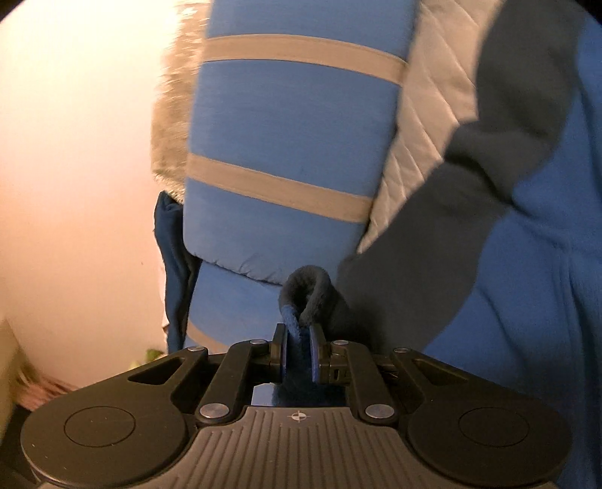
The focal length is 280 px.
Q1. Pick the nearer of the spot at (96, 249) and the spot at (341, 251).
A1. spot at (341, 251)

Q2. I need to know: is the spot at (123, 106) nearer the camera than the spot at (286, 76) is? (Y/N)
A2. N

Q3. Who is nearer to the camera, the spot at (268, 225) or the spot at (90, 181)?
A3. spot at (268, 225)

Q4. How far into the scene is the spot at (391, 233), counting from the camera? [cm] Leave out the unit.
A4. 26

